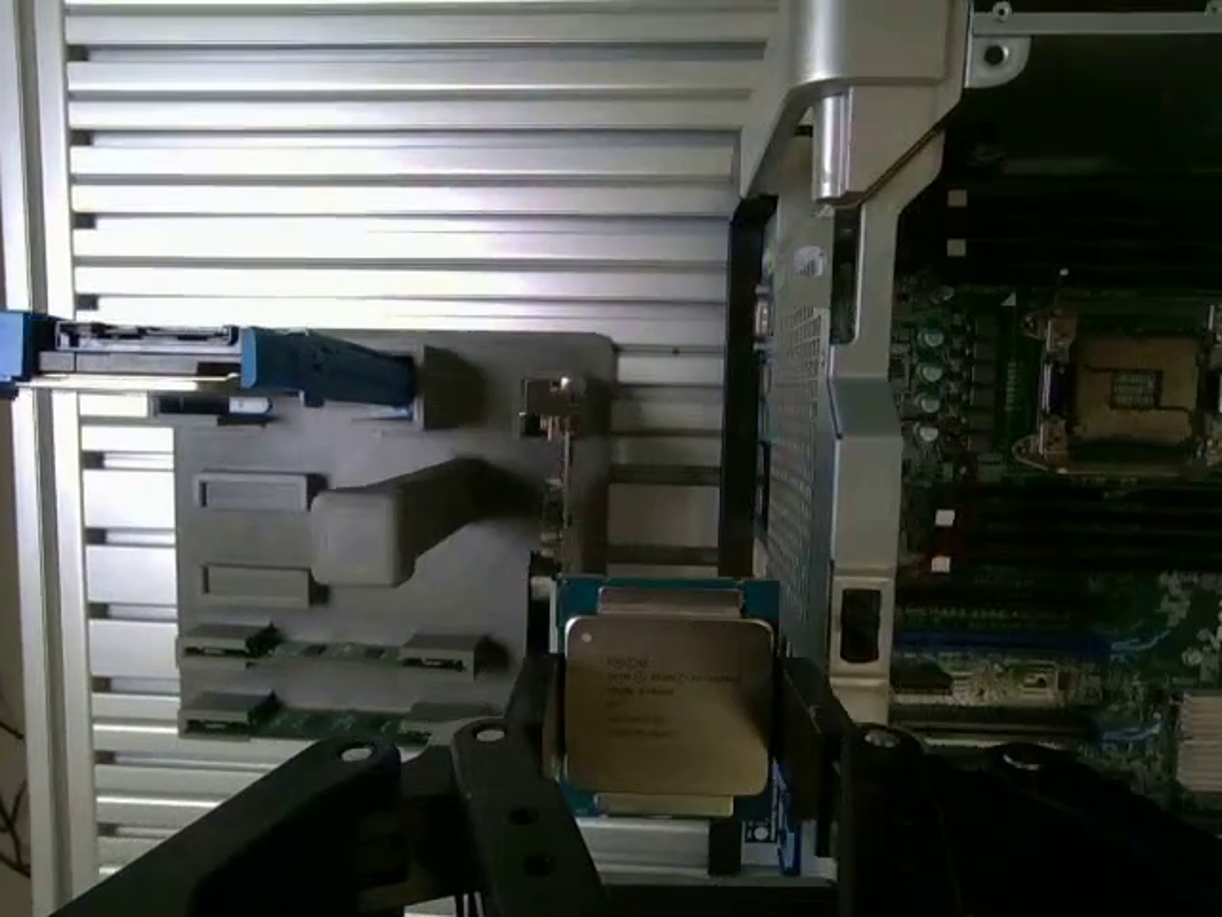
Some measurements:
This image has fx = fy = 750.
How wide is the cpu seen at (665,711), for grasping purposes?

38mm

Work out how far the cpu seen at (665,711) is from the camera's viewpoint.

136mm

